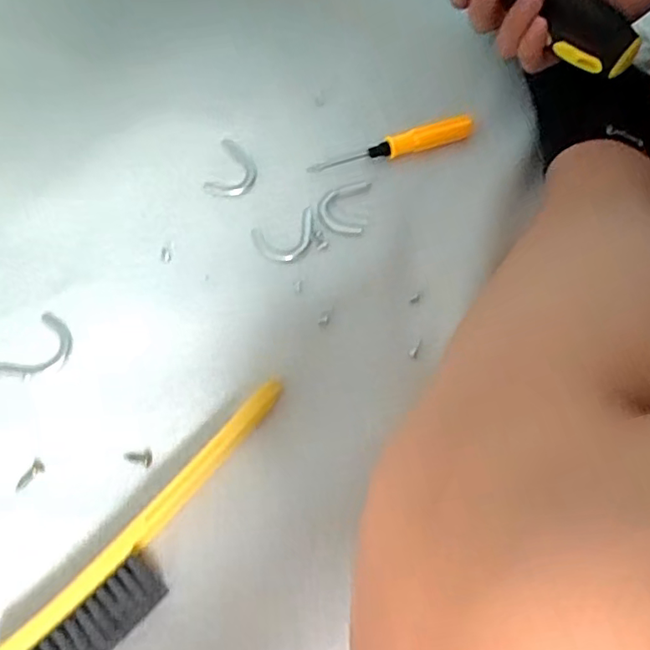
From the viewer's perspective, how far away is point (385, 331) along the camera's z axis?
335 millimetres

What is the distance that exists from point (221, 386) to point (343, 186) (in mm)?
164

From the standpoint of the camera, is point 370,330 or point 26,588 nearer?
point 26,588

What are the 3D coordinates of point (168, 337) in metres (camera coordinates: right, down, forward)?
(-0.092, 0.007, 0.333)

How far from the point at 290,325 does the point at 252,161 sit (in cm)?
13.8

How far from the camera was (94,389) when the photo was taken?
0.314 meters

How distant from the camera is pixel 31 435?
300mm

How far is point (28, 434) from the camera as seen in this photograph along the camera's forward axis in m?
0.300

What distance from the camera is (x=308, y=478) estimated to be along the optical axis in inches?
11.35

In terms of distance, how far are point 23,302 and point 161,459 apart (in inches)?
5.38

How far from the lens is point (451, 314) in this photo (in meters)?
0.338

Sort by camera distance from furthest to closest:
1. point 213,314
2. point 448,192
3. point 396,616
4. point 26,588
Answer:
point 448,192 > point 213,314 > point 26,588 > point 396,616

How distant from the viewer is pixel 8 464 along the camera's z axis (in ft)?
0.961

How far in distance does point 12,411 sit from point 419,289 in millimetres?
240

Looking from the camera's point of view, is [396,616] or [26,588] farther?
[26,588]

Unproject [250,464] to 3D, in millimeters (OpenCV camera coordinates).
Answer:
(-38, 72, 292)

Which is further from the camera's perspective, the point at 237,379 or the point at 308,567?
the point at 237,379

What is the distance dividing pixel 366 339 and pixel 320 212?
99 millimetres

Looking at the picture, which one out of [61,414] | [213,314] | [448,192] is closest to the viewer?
[61,414]

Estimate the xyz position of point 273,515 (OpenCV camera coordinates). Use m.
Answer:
(-0.026, 0.094, 0.279)

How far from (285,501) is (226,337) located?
10.2cm

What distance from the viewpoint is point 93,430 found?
30.2 centimetres

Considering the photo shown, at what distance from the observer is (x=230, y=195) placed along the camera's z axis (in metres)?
0.387
